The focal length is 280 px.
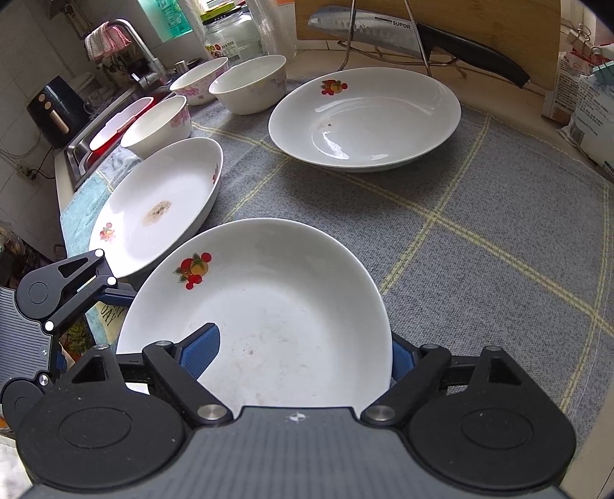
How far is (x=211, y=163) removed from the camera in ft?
0.88

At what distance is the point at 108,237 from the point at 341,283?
27.0cm

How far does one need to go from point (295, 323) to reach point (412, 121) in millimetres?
214

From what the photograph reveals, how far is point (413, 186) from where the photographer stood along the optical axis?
0.20m

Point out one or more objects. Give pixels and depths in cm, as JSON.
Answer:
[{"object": "round plate", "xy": [276, 307], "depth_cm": 18.0}, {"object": "grey checked cloth", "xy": [479, 214], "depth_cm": 17.4}]

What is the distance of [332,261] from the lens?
0.16m

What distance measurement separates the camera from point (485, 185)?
0.606ft

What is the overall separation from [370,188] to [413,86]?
144mm

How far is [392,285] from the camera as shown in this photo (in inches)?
6.75

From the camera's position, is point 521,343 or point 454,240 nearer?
point 521,343

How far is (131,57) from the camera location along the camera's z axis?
0.77 m

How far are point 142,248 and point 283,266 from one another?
16.4cm

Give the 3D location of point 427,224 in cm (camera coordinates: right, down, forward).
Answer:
(9.1, -2.7, 18.5)

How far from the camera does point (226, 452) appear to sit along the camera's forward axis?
4.4 centimetres

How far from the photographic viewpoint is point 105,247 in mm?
263

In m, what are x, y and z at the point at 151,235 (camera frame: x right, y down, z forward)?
(-0.149, -0.028, 0.262)

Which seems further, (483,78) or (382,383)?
(483,78)
